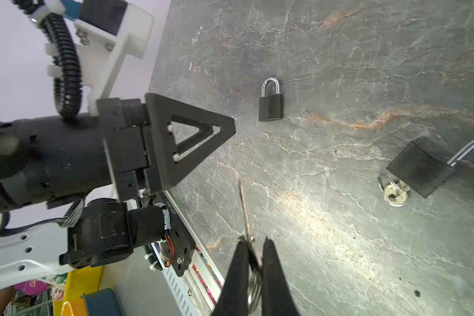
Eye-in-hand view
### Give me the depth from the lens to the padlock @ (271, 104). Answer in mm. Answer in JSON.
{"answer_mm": 247}

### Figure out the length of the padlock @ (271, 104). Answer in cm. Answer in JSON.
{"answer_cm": 5.7}

